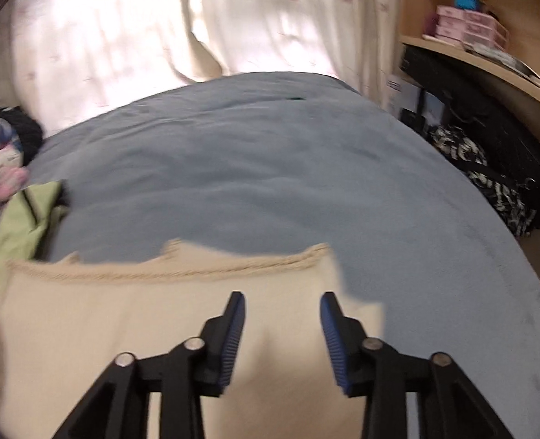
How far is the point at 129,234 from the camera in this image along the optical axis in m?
0.31

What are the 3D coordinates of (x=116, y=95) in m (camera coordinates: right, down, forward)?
(-0.727, -0.594, 0.848)

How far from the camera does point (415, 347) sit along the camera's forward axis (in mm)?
176

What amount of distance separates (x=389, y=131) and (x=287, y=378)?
1.691 feet

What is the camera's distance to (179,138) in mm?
488

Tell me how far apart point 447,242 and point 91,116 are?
1.34 metres

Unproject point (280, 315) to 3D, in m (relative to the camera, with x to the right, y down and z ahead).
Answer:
(0.010, 0.089, 0.212)

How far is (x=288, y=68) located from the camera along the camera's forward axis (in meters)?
0.95

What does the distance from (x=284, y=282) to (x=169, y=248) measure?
14.3 centimetres

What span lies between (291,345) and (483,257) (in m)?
0.29

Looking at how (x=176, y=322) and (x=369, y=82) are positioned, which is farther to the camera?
(x=369, y=82)

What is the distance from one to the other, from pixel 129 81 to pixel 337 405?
1.26 m

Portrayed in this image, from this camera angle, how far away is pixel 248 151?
1.406 feet

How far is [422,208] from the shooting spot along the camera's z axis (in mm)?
303

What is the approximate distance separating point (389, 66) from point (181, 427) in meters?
1.26

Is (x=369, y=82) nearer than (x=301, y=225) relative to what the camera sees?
No

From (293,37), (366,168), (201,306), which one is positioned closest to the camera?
(201,306)

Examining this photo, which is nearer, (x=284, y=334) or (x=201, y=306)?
(x=284, y=334)

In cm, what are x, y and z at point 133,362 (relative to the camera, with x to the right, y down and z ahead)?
(-4.8, 4.7, 6.1)

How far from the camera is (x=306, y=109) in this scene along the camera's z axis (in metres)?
0.55

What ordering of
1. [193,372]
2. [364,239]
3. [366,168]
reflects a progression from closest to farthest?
[193,372] < [364,239] < [366,168]

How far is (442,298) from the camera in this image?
0.677 ft

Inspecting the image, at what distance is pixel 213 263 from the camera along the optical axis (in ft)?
0.84
